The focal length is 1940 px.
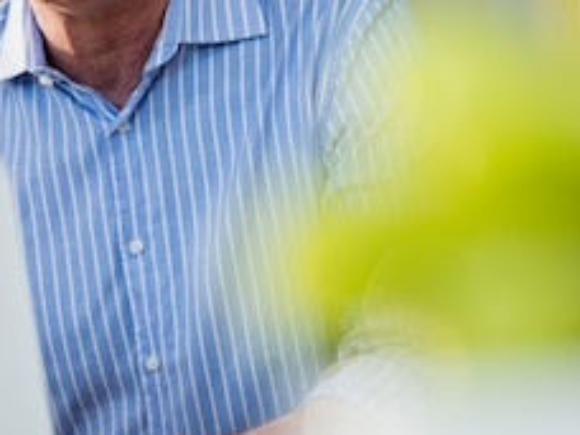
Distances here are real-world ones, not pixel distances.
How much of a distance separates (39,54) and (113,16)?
0.23 ft

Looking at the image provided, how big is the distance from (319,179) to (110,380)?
0.23m

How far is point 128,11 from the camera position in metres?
1.63

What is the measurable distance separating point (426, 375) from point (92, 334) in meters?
1.24

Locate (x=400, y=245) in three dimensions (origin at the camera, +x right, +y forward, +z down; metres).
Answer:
(0.02, 0.30, 0.00)

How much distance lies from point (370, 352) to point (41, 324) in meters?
0.39

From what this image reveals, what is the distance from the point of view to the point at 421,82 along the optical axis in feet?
0.97

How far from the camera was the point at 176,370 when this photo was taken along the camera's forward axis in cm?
153

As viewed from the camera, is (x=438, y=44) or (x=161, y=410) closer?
(x=438, y=44)

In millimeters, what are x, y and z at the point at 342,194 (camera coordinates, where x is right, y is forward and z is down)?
(40, 1492, -18)

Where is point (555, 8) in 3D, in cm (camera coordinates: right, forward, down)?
(4, 32, -3)

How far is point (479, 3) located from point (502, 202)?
0.03m

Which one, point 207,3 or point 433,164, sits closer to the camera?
point 433,164

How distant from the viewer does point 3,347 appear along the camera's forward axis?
0.88m

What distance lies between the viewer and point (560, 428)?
31 cm

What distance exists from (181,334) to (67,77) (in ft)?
0.85

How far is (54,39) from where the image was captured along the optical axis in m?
1.65

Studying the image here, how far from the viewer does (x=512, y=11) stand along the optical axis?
30cm

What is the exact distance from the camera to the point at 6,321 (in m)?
0.88

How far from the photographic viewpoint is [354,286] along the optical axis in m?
0.29

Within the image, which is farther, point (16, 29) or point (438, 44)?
point (16, 29)
